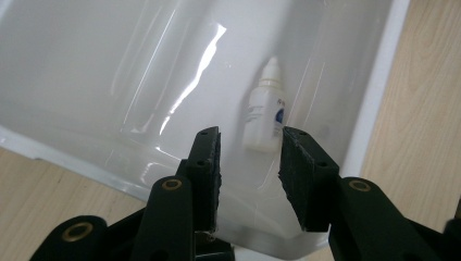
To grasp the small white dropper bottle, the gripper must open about 33 mm.
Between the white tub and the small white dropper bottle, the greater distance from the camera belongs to the small white dropper bottle.
